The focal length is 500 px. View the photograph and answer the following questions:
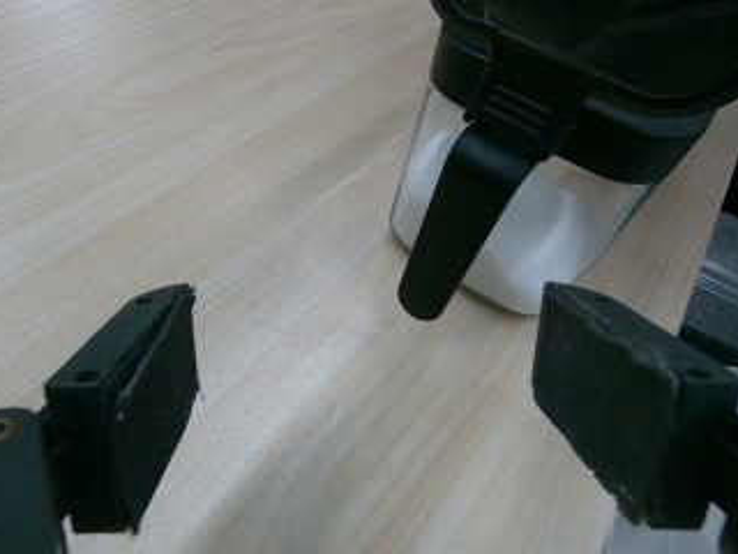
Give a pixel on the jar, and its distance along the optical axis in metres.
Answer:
[531,218], 0.162 metres

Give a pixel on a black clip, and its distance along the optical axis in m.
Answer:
[457, 218], 0.134 m

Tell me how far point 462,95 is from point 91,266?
0.14m

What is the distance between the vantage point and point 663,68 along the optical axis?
113 millimetres

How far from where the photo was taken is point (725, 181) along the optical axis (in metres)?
0.28

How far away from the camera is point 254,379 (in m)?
0.15

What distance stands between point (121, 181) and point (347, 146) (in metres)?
0.10

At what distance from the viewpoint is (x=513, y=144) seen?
125 mm

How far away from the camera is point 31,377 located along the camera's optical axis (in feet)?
0.46

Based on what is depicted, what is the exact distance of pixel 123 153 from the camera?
0.680 ft

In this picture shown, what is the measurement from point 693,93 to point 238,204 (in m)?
0.15

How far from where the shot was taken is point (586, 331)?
0.09 meters

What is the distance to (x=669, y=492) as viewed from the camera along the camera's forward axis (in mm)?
72

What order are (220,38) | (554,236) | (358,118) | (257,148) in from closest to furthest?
(554,236) → (257,148) → (358,118) → (220,38)

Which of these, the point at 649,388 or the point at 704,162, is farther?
the point at 704,162

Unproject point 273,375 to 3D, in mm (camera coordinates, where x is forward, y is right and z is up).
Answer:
(157, -31, -31)

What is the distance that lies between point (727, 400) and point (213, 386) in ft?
0.41

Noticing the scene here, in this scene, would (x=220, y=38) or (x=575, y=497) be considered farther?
(x=220, y=38)

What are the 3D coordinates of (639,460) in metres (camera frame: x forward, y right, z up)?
(0.075, 0.039, -0.026)
